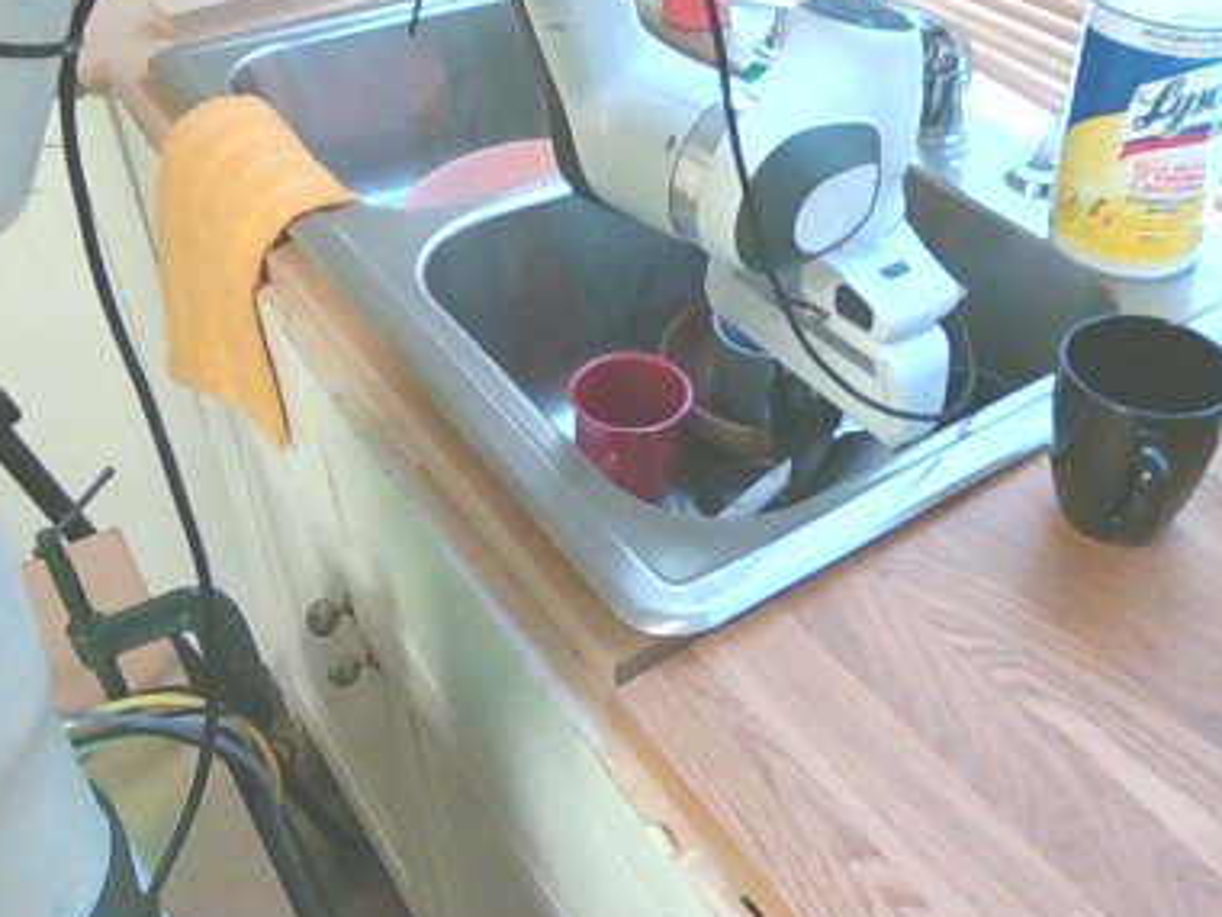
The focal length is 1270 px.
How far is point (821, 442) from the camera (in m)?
0.882
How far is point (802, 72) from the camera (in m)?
0.668
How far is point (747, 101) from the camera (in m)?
0.662
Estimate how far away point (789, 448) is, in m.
0.891
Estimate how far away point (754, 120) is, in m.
0.652
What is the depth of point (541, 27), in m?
0.637
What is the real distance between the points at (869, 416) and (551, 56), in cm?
29.8
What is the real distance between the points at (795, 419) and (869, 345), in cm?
13.3
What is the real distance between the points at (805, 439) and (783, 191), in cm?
27.0
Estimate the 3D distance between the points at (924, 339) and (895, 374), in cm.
3.0
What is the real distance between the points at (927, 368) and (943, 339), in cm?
2.1
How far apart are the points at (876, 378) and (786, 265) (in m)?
0.133
